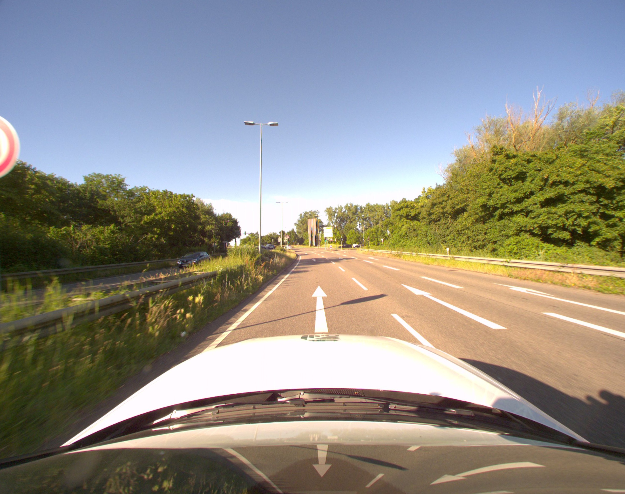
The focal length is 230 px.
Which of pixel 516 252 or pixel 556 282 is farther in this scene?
pixel 516 252

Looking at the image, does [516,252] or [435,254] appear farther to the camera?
[435,254]

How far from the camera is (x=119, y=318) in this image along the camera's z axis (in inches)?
154

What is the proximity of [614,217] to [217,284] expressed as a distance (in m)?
23.0

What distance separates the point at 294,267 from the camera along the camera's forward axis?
1699cm

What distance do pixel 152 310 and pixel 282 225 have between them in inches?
1675

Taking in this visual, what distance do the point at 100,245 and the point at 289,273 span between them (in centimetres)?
1927

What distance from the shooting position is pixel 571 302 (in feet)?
19.3

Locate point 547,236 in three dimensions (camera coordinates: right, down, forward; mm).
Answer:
(15381, -578, 15619)

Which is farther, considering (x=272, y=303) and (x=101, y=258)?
(x=101, y=258)

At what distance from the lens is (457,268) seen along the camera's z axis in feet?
46.1

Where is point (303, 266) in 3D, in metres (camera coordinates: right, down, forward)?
(-0.98, 1.55, 17.61)

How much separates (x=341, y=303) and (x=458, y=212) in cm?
2114

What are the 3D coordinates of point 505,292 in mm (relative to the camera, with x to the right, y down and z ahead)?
(5694, 1412, 7069)

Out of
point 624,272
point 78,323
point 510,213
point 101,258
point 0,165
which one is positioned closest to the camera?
point 0,165

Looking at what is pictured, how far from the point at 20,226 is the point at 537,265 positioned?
102 feet

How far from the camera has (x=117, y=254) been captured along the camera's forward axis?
22458mm

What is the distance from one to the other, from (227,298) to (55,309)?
142 inches

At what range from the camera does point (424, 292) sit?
7164 mm

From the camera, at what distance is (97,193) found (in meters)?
46.3

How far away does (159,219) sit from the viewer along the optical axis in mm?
27367

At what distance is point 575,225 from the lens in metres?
13.0

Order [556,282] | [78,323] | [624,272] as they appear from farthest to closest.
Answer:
[556,282], [624,272], [78,323]
